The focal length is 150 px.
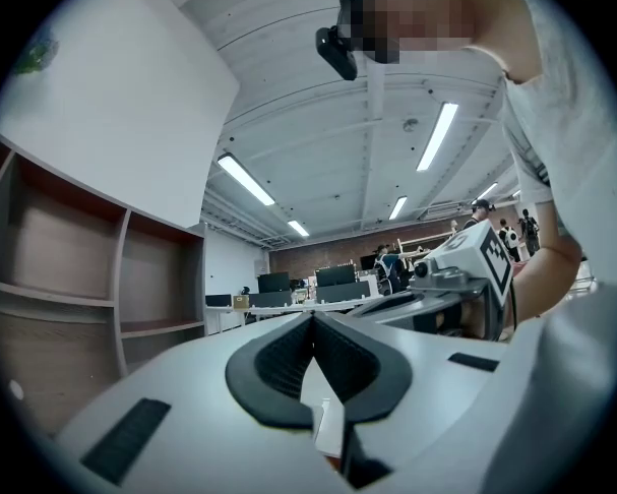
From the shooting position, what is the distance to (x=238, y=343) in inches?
2.76

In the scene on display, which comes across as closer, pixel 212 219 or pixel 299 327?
pixel 299 327

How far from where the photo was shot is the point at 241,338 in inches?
2.91

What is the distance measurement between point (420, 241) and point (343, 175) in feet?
11.536

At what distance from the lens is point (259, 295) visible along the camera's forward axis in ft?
8.444

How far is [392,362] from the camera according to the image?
50 mm

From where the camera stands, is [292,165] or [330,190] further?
[330,190]

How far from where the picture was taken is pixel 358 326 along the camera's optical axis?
0.082 metres

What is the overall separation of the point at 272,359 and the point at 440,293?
14.5 centimetres

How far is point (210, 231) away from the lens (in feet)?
11.672

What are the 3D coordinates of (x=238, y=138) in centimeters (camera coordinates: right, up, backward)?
(-90.5, 137.7, -160.9)

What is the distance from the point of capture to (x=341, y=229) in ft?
14.962

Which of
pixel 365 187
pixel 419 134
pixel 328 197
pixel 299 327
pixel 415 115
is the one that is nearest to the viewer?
pixel 299 327

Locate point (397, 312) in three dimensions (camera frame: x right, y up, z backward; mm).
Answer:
(65, -49, -98)

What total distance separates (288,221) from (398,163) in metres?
2.742

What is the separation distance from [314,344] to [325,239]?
4.708 metres

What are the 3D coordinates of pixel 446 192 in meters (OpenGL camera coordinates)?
(3.743, 1.457, -3.138)

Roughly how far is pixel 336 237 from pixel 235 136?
149.56 inches

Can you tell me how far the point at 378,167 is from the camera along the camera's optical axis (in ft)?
7.979

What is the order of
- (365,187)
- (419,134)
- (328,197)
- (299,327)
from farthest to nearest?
(328,197), (365,187), (419,134), (299,327)

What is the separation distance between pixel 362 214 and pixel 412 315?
4.478 metres

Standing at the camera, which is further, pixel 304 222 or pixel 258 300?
pixel 304 222

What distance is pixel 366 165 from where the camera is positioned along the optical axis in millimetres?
2284
